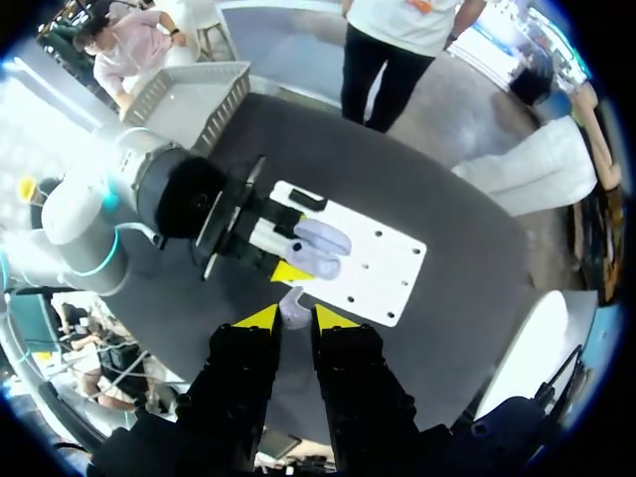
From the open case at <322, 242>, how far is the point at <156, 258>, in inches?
15.3 in
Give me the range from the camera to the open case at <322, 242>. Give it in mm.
165 mm
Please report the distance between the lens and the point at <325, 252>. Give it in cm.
17.2 cm
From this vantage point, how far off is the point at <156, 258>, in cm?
36.4 cm
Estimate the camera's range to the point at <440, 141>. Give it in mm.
1089 mm
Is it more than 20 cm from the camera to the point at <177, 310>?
yep
